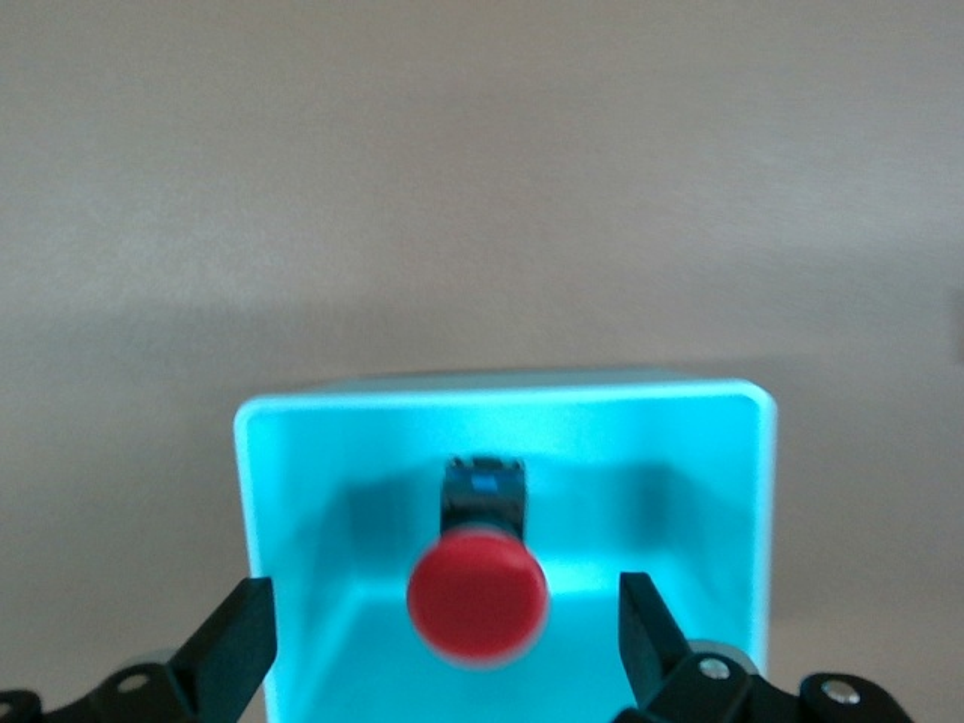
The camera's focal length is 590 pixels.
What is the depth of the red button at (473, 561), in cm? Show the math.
True span ≈ 3.1 cm
Edge pixels: (419, 561), (536, 561)
Span in pixels = 536 − 419 = 117 px
Depth = focal length × true span ÷ span in pixels = 590 × 3.1 ÷ 117 = 15.6 cm
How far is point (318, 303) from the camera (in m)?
0.219
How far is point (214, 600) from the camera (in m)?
0.239
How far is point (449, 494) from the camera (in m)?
0.185
